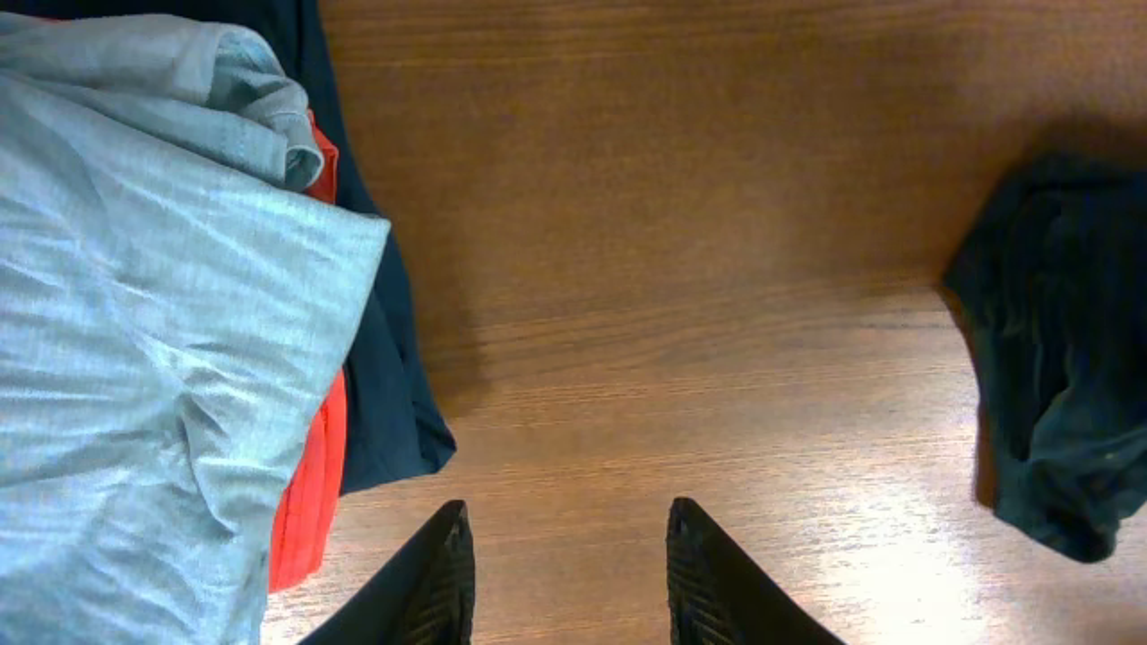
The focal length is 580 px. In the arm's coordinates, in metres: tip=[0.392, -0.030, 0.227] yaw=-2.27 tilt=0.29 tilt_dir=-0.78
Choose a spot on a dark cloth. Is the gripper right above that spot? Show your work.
Dark cloth: pixel (1045, 278)
Going straight down, the gripper lands at: (563, 314)
Gap right in the image: about 0.270 m
Gap up in the image: about 0.024 m
Image right, in the arm's axes = (cos(yaw), sin(yaw)) = (cos(-2.27), sin(-2.27)) = (-0.644, -0.765)
Image up, in the arm's axes = (-sin(yaw), cos(yaw)) = (0.765, -0.644)
Move = gap right * image right + gap up * image up = 0.270 * (-0.644, -0.765) + 0.024 * (0.765, -0.644) = (-0.156, -0.222) m
New position = tip + move = (0.392, -0.030) + (-0.156, -0.222) = (0.236, -0.252) m
Distance to move = sqrt((-0.156)^2 + (-0.222)^2) = 0.271 m
Lined up (within 0.02 m)? 0.271 >= 0.02, so no
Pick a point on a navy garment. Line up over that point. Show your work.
Navy garment: pixel (400, 441)
Going straight down, the gripper lands at: (563, 314)
Gap right in the image: about -0.082 m
Gap up in the image: about -0.058 m
Image right, in the arm's axes = (cos(yaw), sin(yaw)) = (cos(-2.27), sin(-2.27)) = (-0.644, -0.765)
Image up, in the arm's axes = (-sin(yaw), cos(yaw)) = (0.765, -0.644)
Move = gap right * image right + gap up * image up = -0.082 * (-0.644, -0.765) + (-0.058) * (0.765, -0.644) = (0.008, 0.100) m
New position = tip + move = (0.392, -0.030) + (0.008, 0.100) = (0.400, 0.070) m
Distance to move = sqrt(0.008^2 + 0.100^2) = 0.100 m
Lined up already (within 0.02 m)? 0.100 >= 0.02, so no
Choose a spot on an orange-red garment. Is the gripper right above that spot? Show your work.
Orange-red garment: pixel (305, 516)
Going straight down, the gripper lands at: (563, 314)
Gap right in the image: about -0.122 m
Gap up in the image: about -0.088 m
Image right, in the arm's axes = (cos(yaw), sin(yaw)) = (cos(-2.27), sin(-2.27)) = (-0.644, -0.765)
Image up, in the arm's axes = (-sin(yaw), cos(yaw)) = (0.765, -0.644)
Move = gap right * image right + gap up * image up = -0.122 * (-0.644, -0.765) + (-0.088) * (0.765, -0.644) = (0.011, 0.150) m
New position = tip + move = (0.392, -0.030) + (0.011, 0.150) = (0.403, 0.120) m
Distance to move = sqrt(0.011^2 + 0.150^2) = 0.150 m
Lined up (within 0.02 m)? 0.150 >= 0.02, so no
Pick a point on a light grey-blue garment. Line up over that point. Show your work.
Light grey-blue garment: pixel (189, 276)
Going straight down, the gripper lands at: (563, 314)
Gap right in the image: about -0.129 m
Gap up in the image: about 0.031 m
Image right, in the arm's axes = (cos(yaw), sin(yaw)) = (cos(-2.27), sin(-2.27)) = (-0.644, -0.765)
Image up, in the arm's axes = (-sin(yaw), cos(yaw)) = (0.765, -0.644)
Move = gap right * image right + gap up * image up = -0.129 * (-0.644, -0.765) + 0.031 * (0.765, -0.644) = (0.107, 0.079) m
New position = tip + move = (0.392, -0.030) + (0.107, 0.079) = (0.499, 0.049) m
Distance to move = sqrt(0.107^2 + 0.079^2) = 0.133 m
Lined up already (within 0.02 m)? 0.133 >= 0.02, so no
